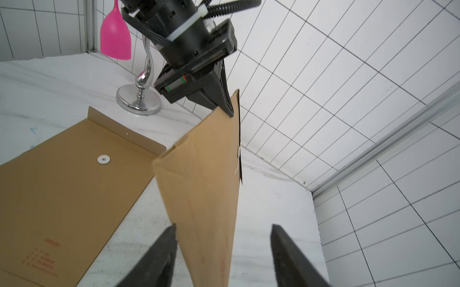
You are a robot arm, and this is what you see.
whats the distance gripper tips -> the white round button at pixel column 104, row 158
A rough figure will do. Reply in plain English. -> Straight-line range from the fingertips to the white round button at pixel column 104, row 158: 43 cm.
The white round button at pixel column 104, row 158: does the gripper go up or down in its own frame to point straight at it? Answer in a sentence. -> To aim directly at the white round button at pixel column 104, row 158, the end effector must shift, in its own frame, down.
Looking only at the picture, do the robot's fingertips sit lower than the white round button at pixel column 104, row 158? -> Yes.
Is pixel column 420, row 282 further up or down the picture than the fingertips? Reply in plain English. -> In the picture, pixel column 420, row 282 appears further down.
